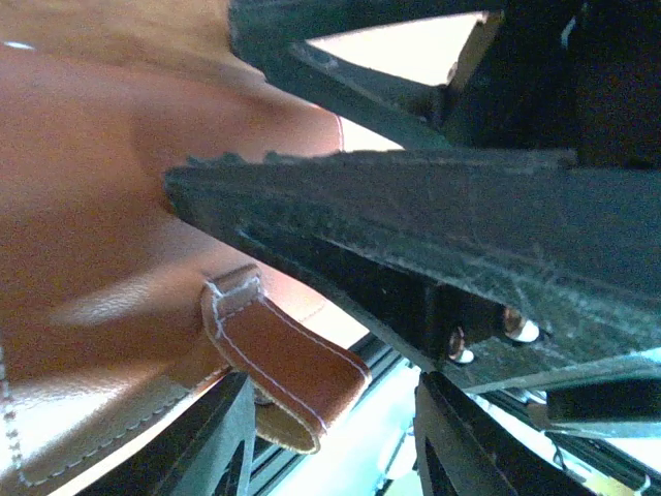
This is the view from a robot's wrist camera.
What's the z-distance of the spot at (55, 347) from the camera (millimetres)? 71
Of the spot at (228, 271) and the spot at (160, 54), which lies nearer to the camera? spot at (160, 54)
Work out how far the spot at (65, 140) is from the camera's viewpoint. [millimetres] 75
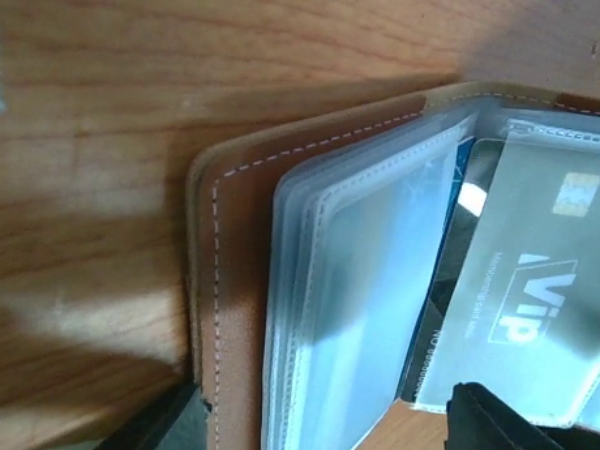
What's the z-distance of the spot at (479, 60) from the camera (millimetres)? 122
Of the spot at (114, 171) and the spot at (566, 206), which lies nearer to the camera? spot at (114, 171)
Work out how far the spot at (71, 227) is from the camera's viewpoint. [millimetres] 66
